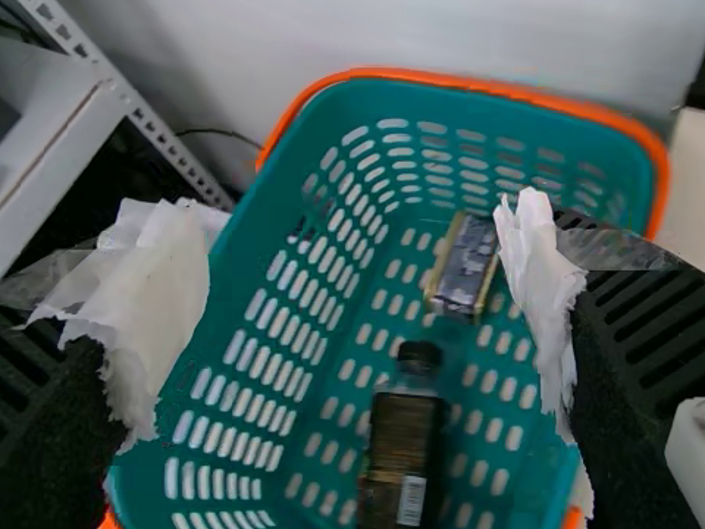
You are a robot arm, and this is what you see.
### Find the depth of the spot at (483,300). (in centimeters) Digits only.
48.8

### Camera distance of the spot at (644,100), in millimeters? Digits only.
474

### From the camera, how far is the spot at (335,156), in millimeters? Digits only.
488

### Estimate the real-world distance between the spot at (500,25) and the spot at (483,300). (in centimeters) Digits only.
24.7

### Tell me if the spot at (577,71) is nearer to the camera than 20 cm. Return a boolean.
false

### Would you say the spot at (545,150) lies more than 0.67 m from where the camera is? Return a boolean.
false

